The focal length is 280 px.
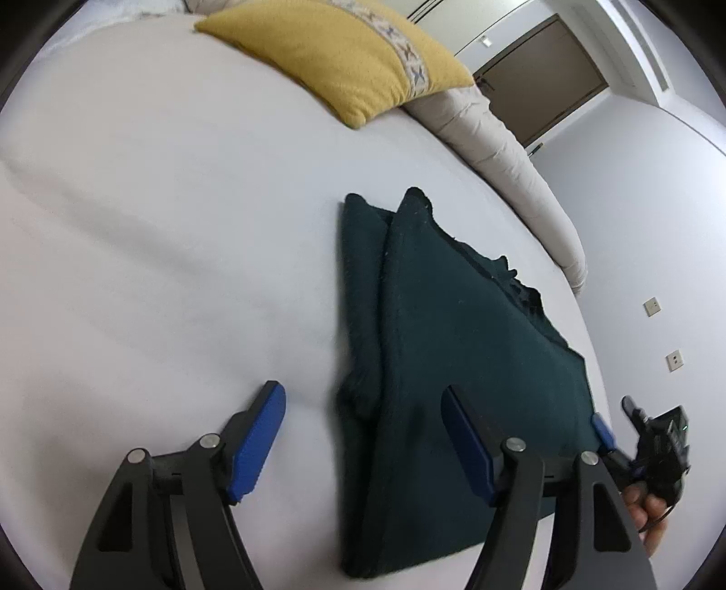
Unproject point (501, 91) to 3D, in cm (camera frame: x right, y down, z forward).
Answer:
(112.5, -180.6, 151.8)

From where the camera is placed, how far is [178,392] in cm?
8.0

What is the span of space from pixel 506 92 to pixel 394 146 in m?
2.276

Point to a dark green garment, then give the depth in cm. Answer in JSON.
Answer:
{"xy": [453, 344], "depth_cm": 16.6}

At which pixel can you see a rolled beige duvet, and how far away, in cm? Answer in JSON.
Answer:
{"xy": [499, 150], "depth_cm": 53.8}

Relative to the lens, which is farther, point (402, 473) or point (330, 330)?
point (330, 330)

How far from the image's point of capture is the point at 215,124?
152 mm

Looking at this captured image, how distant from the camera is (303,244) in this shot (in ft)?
0.492

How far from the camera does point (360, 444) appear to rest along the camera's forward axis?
0.110 meters

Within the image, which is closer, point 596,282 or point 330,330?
point 330,330

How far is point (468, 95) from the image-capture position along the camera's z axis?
619 millimetres

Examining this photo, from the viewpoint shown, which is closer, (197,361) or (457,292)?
(197,361)

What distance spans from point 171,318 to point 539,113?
281.0 cm

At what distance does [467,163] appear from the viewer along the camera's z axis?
23.82 inches

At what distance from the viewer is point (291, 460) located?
9.4cm

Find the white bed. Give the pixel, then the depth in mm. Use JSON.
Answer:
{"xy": [159, 204], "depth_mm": 102}

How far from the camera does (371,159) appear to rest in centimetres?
26.8

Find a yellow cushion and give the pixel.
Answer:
(344,59)

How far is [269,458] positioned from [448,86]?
62.4 centimetres

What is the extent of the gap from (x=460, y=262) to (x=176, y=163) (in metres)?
0.222

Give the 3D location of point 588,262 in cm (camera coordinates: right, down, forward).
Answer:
(134.9, -30.2, 124.4)
